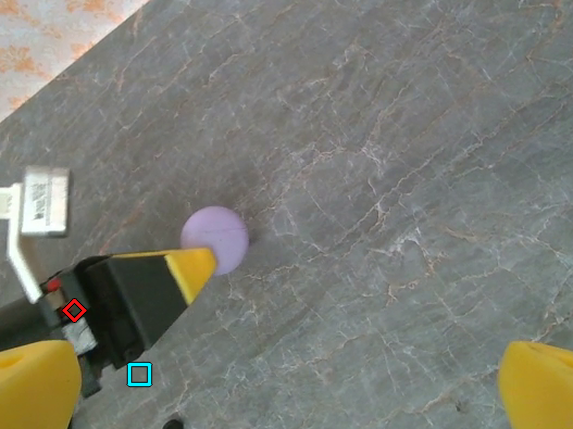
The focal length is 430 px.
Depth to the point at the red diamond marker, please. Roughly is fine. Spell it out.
twenty-three centimetres
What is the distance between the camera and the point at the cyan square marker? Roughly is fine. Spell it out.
thirty-eight centimetres
